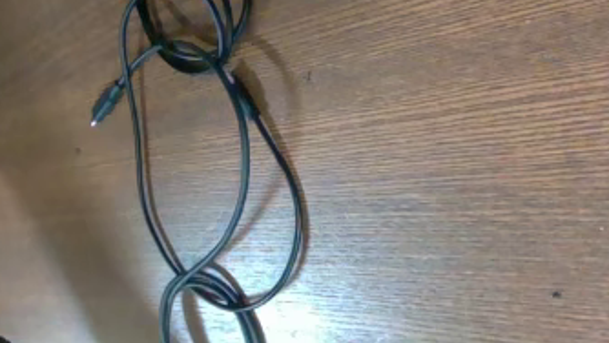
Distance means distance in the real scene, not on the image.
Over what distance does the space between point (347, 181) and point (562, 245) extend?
0.097 m

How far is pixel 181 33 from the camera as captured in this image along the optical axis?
12.84 inches

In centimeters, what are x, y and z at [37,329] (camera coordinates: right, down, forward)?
(-23.8, 14.0, 51.1)

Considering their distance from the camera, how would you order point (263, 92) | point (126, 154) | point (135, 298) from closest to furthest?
point (263, 92)
point (126, 154)
point (135, 298)

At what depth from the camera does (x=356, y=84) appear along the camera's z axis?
10.74 inches

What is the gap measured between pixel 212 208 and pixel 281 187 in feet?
0.184

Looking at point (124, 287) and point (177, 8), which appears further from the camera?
point (124, 287)

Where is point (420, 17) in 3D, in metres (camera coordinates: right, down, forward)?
(0.047, -0.064, 0.248)

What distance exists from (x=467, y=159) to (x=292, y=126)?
8.9 cm

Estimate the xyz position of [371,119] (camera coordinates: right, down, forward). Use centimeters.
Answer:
(3.0, -2.4, 27.3)

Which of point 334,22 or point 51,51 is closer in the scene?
point 334,22

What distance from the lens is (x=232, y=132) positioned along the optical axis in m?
0.322

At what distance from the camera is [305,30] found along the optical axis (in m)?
0.280

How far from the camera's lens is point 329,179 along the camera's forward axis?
0.295 metres

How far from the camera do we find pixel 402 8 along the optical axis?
0.251 m

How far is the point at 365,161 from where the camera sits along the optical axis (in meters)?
0.281

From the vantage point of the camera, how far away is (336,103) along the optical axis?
281 mm

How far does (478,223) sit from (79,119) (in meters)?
0.276

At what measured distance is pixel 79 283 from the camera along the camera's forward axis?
1.482 ft

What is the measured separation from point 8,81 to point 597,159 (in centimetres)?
40.5

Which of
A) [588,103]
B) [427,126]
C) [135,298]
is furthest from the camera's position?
[135,298]

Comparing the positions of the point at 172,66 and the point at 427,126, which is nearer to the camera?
the point at 427,126

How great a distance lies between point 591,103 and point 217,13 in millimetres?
165
